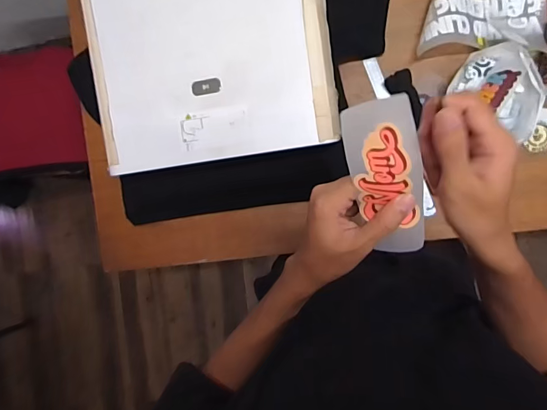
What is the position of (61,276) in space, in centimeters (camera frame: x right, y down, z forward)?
(-93.8, 31.7, 170.4)

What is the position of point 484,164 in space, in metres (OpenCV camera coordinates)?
(0.152, -0.029, 0.267)

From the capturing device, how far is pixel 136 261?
2.703 ft

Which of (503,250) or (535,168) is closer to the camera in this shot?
(503,250)

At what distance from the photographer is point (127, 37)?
25.11 inches

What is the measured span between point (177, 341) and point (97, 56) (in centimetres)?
127.8

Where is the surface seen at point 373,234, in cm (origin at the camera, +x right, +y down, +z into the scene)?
(8.3, 2.4, 31.1)

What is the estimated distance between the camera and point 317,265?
0.331 metres

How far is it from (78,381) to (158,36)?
5.633ft

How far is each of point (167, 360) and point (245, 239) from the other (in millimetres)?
1116

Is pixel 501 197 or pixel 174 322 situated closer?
pixel 501 197

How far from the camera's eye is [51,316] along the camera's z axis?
171.2 centimetres

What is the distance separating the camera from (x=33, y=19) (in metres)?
1.762

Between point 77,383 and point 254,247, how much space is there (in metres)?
1.476

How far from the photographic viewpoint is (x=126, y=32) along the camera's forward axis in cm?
63.7

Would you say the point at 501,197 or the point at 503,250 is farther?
the point at 503,250

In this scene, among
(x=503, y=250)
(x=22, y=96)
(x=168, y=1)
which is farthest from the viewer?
(x=22, y=96)

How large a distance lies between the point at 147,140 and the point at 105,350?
148.8 cm

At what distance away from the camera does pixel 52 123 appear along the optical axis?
1.402 metres

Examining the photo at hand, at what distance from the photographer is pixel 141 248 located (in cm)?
82.1

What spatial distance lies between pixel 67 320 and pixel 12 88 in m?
1.018

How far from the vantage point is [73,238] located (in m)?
1.721

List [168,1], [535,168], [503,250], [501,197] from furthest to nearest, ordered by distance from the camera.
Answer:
[535,168], [168,1], [503,250], [501,197]
